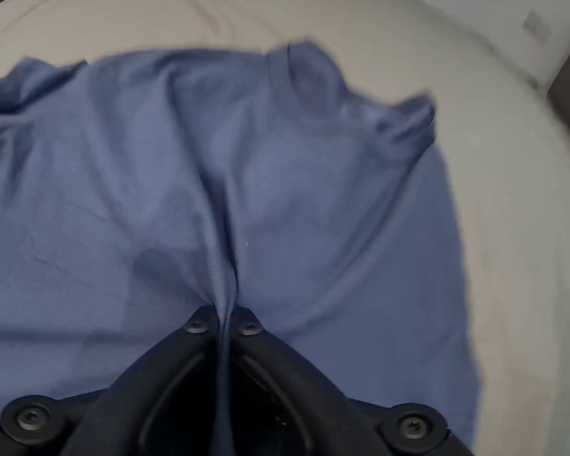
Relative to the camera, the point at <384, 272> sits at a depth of 0.18 m.
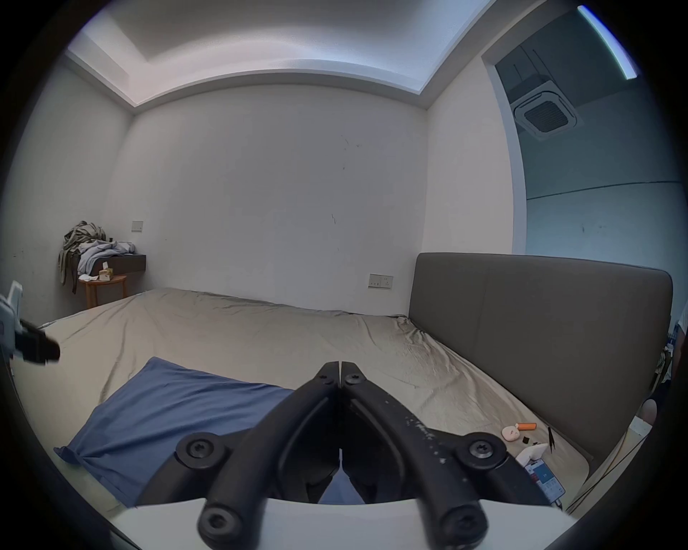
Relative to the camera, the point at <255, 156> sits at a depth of 1.26 m.
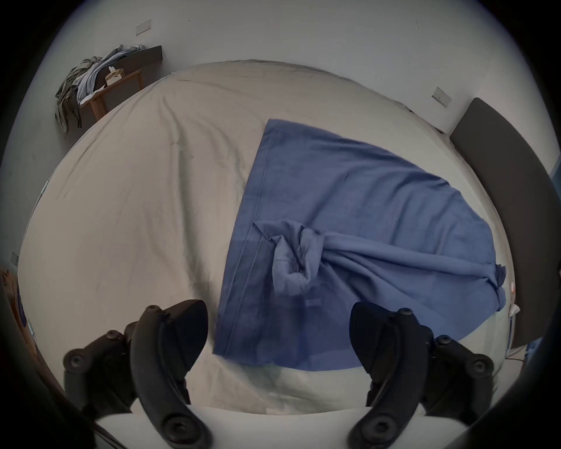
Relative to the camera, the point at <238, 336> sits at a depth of 0.11 m.
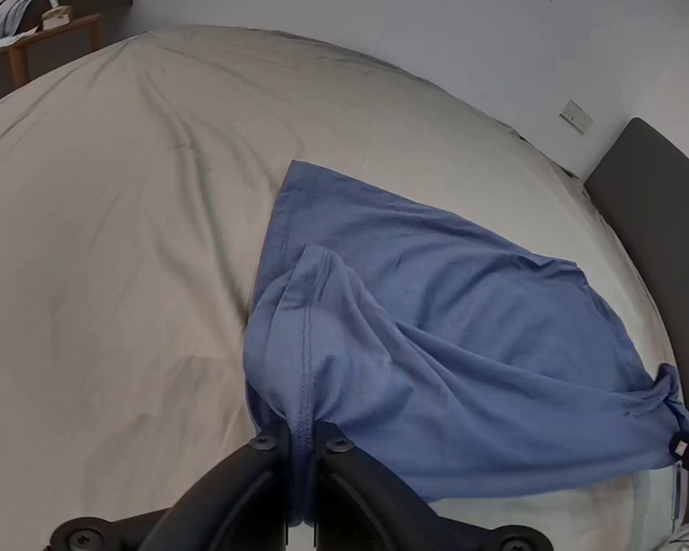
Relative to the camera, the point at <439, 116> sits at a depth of 0.73 m.
